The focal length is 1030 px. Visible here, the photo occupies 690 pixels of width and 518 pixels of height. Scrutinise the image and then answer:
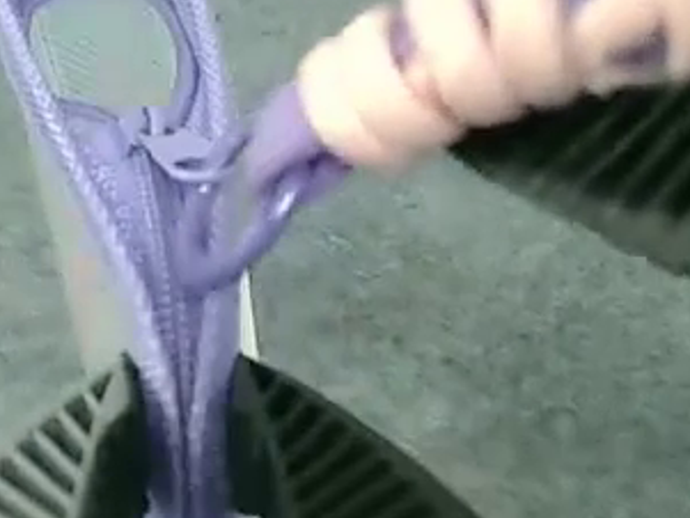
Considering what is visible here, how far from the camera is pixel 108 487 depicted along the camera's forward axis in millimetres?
107

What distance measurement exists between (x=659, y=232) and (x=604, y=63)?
17 millimetres

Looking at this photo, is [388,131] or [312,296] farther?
[312,296]

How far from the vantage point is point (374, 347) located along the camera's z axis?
0.387 m

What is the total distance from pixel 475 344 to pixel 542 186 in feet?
0.953

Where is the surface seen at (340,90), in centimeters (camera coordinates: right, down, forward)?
(0.0, -1.8, 10.9)

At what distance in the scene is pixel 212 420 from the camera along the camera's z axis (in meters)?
0.125

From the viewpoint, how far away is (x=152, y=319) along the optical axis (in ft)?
0.409

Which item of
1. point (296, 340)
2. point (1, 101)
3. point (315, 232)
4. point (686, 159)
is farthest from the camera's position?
point (1, 101)

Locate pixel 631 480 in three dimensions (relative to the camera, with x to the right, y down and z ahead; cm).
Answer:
(9.4, 7.3, 35.8)

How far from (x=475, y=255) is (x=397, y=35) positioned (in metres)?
0.325

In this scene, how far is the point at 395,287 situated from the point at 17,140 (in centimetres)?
18.3

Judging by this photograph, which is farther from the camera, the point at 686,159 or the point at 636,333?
the point at 636,333

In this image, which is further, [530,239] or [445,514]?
[530,239]

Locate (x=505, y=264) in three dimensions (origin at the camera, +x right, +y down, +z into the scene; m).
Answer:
(0.064, 0.002, 0.424)

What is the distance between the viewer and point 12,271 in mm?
397

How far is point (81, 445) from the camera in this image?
0.108 meters

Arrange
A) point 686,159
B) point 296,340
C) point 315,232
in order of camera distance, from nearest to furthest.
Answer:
point 686,159, point 296,340, point 315,232

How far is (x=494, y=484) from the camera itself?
0.351 metres

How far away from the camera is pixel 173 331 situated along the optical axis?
0.126 m

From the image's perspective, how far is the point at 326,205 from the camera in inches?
17.31
